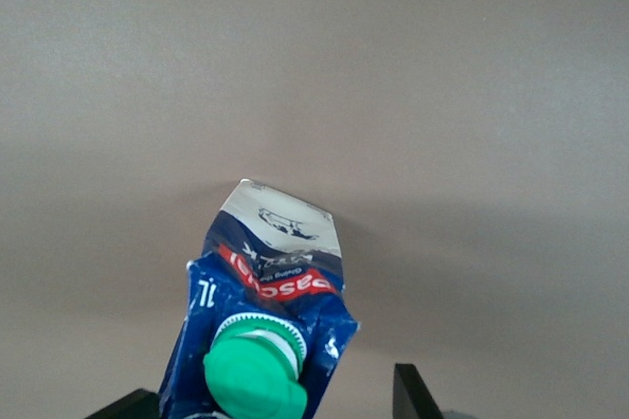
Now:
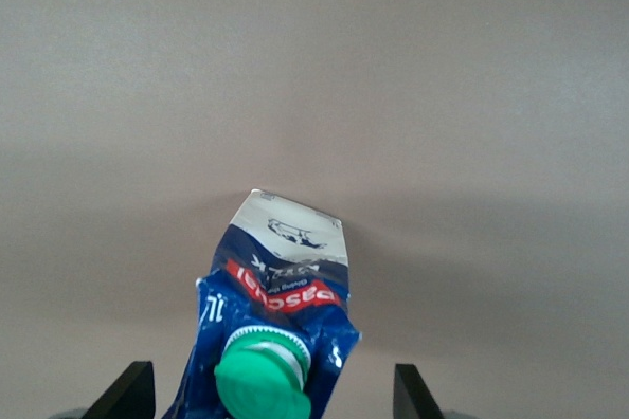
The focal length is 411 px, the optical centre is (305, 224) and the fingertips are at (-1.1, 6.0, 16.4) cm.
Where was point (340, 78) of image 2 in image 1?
[335, 68]
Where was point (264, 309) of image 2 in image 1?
[257, 296]
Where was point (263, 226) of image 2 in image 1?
[253, 215]
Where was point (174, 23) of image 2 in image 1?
[165, 4]
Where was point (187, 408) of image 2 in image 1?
[174, 400]
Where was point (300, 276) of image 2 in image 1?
[293, 265]
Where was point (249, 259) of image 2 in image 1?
[240, 246]
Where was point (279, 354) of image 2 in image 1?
[274, 342]
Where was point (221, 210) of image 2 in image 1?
[209, 199]
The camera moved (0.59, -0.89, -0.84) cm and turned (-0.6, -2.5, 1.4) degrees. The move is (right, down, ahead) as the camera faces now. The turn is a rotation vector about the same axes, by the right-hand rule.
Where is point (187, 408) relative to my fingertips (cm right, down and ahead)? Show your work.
Same point in image 1: (174, 400)
Lens distortion: small, but the shift is too small to rely on once the turn is undone
Depth by eye ≈ 14.7 cm
Right of the camera = (x − centre x) × depth ÷ focal length = (187 − 305) × 14.7 ÷ 411 = -4.2 cm
Down from the camera = (y − centre y) × depth ÷ focal length = (408 − 224) × 14.7 ÷ 411 = 6.6 cm
Offset = (right, down, depth) − fingertips = (-4.2, 6.6, 14.7) − (-1.1, 6.0, 16.4) = (-3.1, 0.6, -1.7) cm
Is that point where the fingertips would close? maybe
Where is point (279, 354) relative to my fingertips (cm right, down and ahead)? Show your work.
Same point in image 1: (274, 342)
Lens distortion: small
Corrected for the turn = (274, 342) rotated by (0.6, 2.5, -1.4) degrees = (295, 338)
Shift in x = 295 − 279 = 16 px
Pixels from centre = 295 − 305 = -10 px
Depth = (focal length × move right − pixels from centre × move ahead) ÷ shift = (411 × 0.59 − (-10) × (-0.84)) ÷ 16 = (242.49 − 8.4) ÷ 16 = 234.09 ÷ 16 = 14.6 cm
Right of the camera = (x − centre x) × depth ÷ focal length = (279 − 305) × 14.6 ÷ 411 = -0.9 cm
Down from the camera = (y − centre y) × depth ÷ focal length = (354 − 224) × 14.6 ÷ 411 = 4.6 cm
Offset = (right, down, depth) − fingertips = (-0.9, 4.6, 14.6) − (-1.1, 6.0, 16.4) = (0.2, -1.4, -1.8) cm
Is that point where the fingertips would close? maybe
